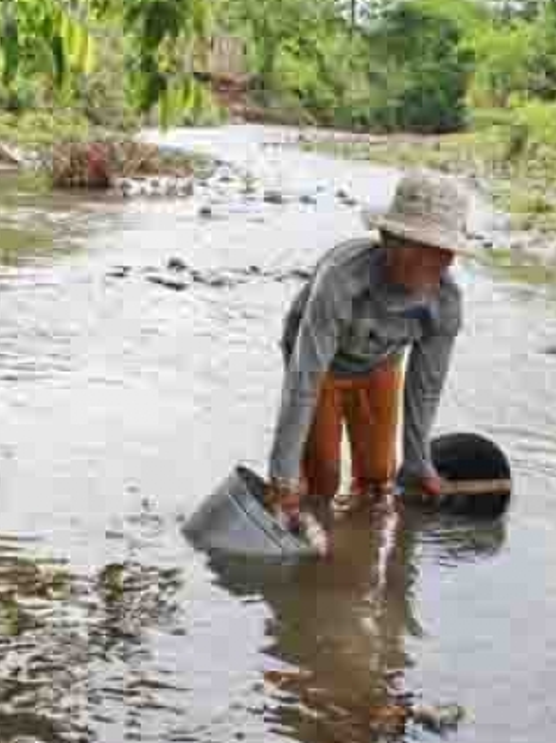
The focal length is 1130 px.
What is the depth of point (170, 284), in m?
9.211
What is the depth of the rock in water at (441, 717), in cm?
314.5
